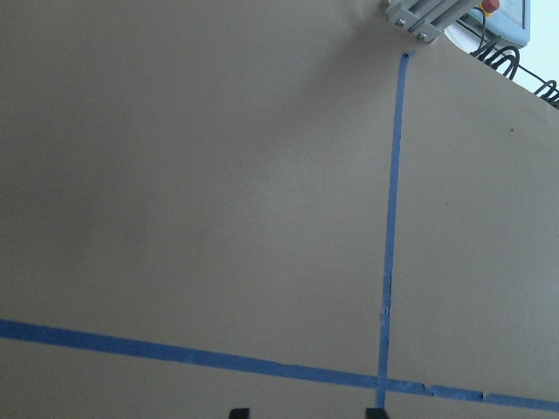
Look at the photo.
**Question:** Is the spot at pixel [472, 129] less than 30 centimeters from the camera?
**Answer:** no

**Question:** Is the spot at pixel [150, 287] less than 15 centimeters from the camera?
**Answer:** no

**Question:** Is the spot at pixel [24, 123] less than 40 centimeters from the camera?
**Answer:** yes

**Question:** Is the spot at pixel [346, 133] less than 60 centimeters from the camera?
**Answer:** yes

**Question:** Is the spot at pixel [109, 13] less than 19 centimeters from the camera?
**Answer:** no

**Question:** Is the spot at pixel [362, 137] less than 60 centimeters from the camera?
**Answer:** yes

